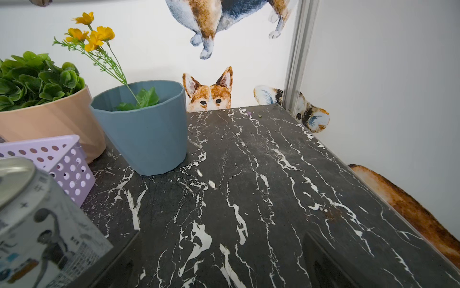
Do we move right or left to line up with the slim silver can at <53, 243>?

I'd say left.

